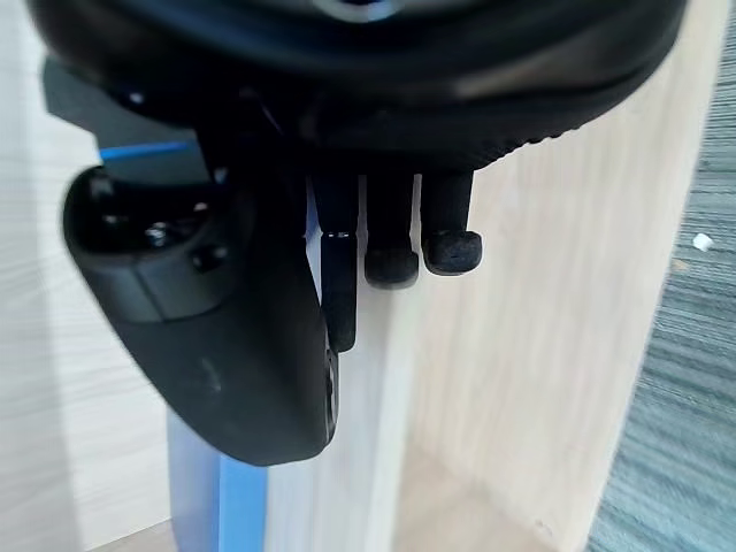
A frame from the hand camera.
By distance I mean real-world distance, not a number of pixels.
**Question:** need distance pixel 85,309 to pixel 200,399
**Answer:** 40.9 centimetres.

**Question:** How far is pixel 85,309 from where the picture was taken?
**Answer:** 36.8 centimetres.

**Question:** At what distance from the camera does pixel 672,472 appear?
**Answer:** 42.9 centimetres.

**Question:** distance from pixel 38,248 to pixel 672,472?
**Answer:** 76.1 centimetres.

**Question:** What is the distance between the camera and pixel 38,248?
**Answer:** 33.6 centimetres.

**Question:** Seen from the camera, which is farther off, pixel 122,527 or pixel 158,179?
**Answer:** Pixel 122,527.

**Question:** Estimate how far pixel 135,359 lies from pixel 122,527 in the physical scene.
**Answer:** 55.6 centimetres.

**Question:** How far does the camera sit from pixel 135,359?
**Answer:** 6.1 centimetres.

